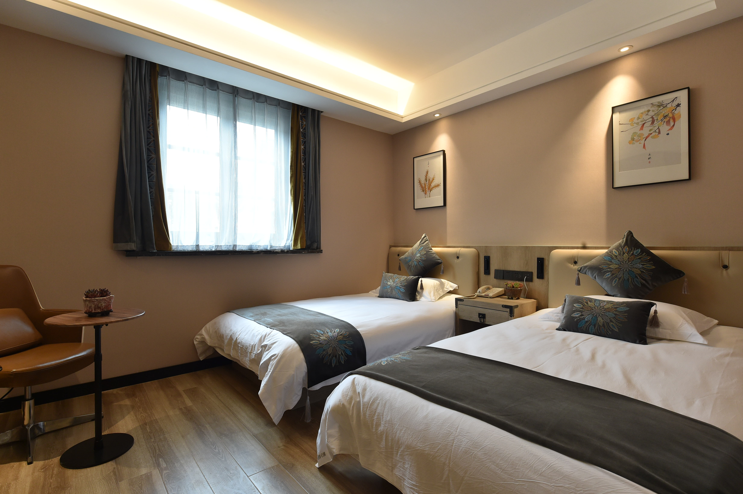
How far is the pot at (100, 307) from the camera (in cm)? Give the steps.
Edge pixels: (83, 307), (112, 304)
Actual size ≈ 14.7 cm
Size in pixels = √((112 - 83)² + (307 - 304)²) = 29 px
Focal length ≈ 350 px
Distance = focal length · actual size / size in pixels = 350 · 14.7 / 29 = 177.4 cm
